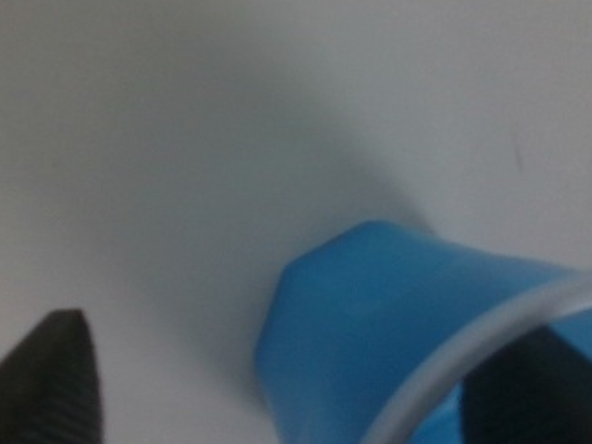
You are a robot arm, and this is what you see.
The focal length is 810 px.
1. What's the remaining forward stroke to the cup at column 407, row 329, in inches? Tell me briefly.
0.5 inches more.
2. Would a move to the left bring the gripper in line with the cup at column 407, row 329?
No.
